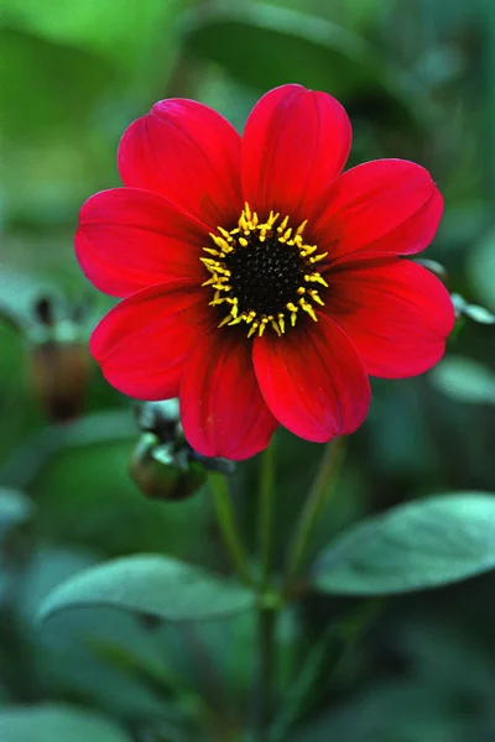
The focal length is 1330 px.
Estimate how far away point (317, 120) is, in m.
0.24
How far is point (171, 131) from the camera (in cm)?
24.0
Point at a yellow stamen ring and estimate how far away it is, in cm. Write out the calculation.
Location: (277, 273)
Edges: (220, 226), (296, 320)
Size in pixels = sqrt((296 - 220)^2 + (320 - 226)^2) = 121 px
Physical size: about 2.3 cm
Distance from the camera = focal length * physical size / size in pixels = 1330 * 2.3 / 121 = 25.3 cm
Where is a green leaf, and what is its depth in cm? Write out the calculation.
Location: (150, 589)
Edges: (56, 589), (251, 594)
Size in pixels = sqrt((251 - 56)^2 + (594 - 589)^2) = 195 px
Physical size: about 4.0 cm
Distance from the camera = focal length * physical size / size in pixels = 1330 * 4.0 / 195 = 27.3 cm
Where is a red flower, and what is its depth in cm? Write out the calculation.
Location: (261, 271)
Edges: (98, 193), (436, 360)
Size in pixels = sqrt((436 - 98)^2 + (360 - 193)^2) = 377 px
Physical size: about 6.9 cm
Distance from the camera = focal length * physical size / size in pixels = 1330 * 6.9 / 377 = 24.3 cm
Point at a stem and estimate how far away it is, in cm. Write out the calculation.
Location: (314, 506)
Edges: (286, 586), (339, 438)
Size in pixels = sqrt((339 - 286)^2 + (586 - 438)^2) = 157 px
Physical size: about 3.4 cm
Distance from the camera = focal length * physical size / size in pixels = 1330 * 3.4 / 157 = 28.8 cm
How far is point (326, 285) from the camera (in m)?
0.25
